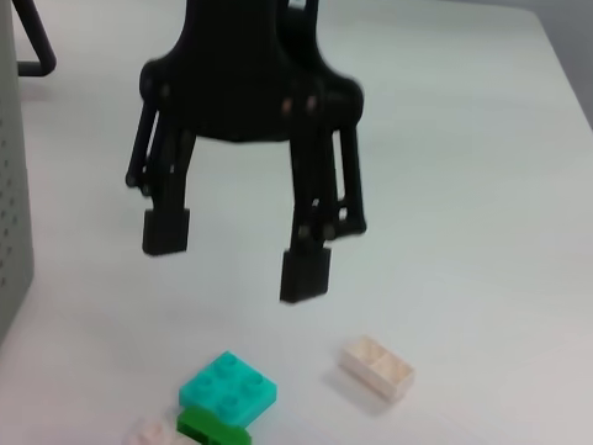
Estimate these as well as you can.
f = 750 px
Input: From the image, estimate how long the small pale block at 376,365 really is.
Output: roughly 3.2cm
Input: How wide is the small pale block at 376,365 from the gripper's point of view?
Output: roughly 1.8cm
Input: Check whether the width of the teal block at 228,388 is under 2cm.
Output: no
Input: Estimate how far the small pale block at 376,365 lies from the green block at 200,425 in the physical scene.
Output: roughly 8.6cm
